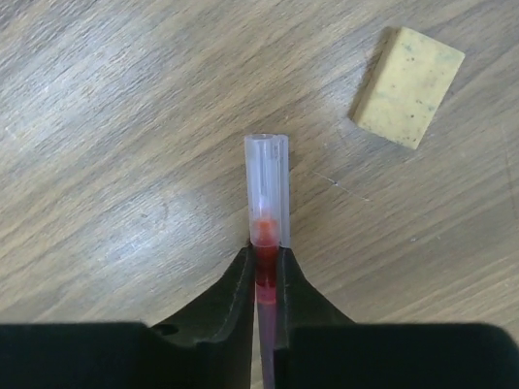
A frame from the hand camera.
- How much jaw opening does the tan eraser cube @ (416,68) require in cm? Answer in a sentence.
- From the image, the width of the tan eraser cube @ (416,68) is estimated at 2.3 cm.
